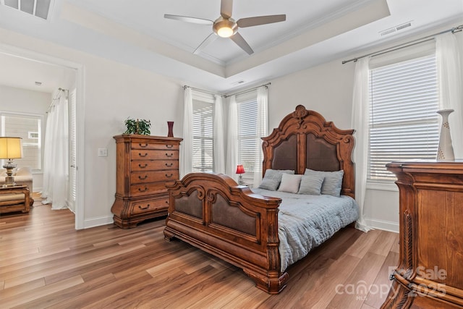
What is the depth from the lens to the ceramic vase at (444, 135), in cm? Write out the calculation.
Opposite edges: (445, 109), (445, 161)
Real size across the view ≈ 32.4 cm
Size in the image = 161 − 109 = 52 px
Focal length ≈ 220 px
Distance = focal length × real size ÷ size in the image = 220 × 32.4 ÷ 52 = 137.1 cm
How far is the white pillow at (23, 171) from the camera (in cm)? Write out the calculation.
Opposite edges: (14, 173), (31, 173)
Real size across the view ≈ 37.7 cm
Size in the image = 31 − 14 = 17 px
Distance = focal length × real size ÷ size in the image = 220 × 37.7 ÷ 17 = 487.9 cm
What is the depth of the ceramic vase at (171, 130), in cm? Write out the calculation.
Opposite edges: (170, 121), (170, 137)
Real size across the view ≈ 30.3 cm
Size in the image = 137 − 121 = 16 px
Distance = focal length × real size ÷ size in the image = 220 × 30.3 ÷ 16 = 416.6 cm
